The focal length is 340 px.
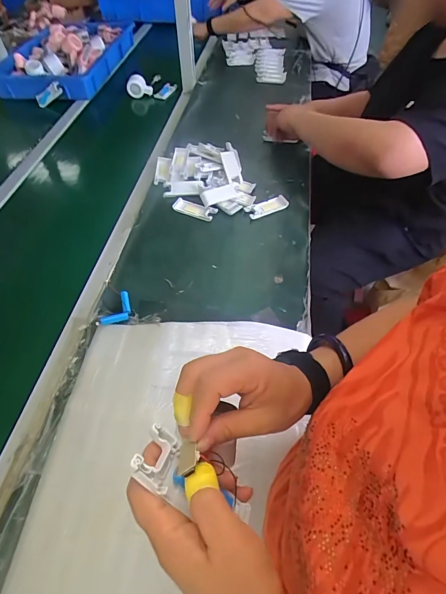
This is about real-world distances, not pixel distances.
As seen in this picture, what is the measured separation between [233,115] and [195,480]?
1.10m

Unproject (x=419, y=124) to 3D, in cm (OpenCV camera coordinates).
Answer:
(39.2, -34.4, 68.5)

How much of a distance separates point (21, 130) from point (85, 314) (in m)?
1.01

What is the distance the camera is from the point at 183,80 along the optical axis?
3.794ft

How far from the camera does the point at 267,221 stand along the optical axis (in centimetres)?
80.9

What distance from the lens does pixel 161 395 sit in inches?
21.69

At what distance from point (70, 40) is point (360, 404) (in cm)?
146.3

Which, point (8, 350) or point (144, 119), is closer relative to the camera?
point (8, 350)

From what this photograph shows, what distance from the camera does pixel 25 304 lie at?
829mm

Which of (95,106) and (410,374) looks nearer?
(410,374)

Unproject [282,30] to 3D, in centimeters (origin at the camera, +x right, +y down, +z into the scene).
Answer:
(24.2, -107.9, 138.9)

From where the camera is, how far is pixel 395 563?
0.621ft

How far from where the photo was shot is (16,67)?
1.12 meters

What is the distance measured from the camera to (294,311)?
65.7 cm

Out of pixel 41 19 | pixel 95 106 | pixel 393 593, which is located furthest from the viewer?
pixel 41 19

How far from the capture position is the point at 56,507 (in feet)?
1.47

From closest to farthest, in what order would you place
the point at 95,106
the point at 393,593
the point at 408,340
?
the point at 393,593 → the point at 408,340 → the point at 95,106

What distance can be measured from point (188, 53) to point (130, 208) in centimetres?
59.5

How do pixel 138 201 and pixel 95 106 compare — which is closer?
pixel 138 201

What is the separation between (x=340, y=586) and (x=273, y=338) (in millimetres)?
424

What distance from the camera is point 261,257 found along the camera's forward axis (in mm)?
748

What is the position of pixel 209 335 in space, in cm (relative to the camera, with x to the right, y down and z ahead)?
(-2.4, 6.8, 60.5)

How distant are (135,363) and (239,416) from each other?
35.9 cm
